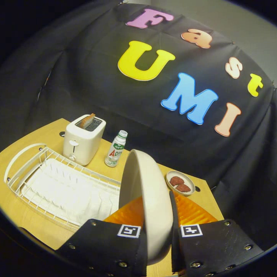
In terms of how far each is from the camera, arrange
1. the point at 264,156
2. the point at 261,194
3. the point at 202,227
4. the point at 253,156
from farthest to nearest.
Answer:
the point at 253,156 → the point at 264,156 → the point at 261,194 → the point at 202,227

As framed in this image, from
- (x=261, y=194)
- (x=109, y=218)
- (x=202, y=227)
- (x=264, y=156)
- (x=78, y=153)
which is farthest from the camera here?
(x=264, y=156)

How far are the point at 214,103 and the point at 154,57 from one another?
1.829 ft

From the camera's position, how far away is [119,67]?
652 mm

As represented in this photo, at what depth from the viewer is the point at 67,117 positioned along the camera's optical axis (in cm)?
76.7

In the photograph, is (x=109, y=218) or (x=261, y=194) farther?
(x=261, y=194)

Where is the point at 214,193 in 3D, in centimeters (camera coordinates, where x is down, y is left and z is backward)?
(57.0, -65.5, -87.9)

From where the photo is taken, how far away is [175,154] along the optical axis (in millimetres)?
895

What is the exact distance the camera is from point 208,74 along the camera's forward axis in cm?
66.4

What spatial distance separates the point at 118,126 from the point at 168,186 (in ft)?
1.68

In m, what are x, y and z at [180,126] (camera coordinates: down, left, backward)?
(-0.100, -0.279, -0.815)

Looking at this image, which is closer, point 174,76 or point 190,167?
point 174,76

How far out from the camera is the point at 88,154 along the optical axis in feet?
1.54

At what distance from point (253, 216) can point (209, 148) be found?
2.508ft

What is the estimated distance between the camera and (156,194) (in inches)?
3.63

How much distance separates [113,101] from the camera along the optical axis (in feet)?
2.45

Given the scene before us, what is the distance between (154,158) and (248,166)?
79.4cm

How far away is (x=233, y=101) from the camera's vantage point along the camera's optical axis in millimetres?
729

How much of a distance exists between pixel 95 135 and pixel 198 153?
2.525 feet

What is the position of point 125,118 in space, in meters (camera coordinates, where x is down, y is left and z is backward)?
(-0.149, 0.085, -0.791)

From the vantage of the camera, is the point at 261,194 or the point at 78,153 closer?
the point at 78,153

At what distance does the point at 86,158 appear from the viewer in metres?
0.47

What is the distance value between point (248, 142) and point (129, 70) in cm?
114.6
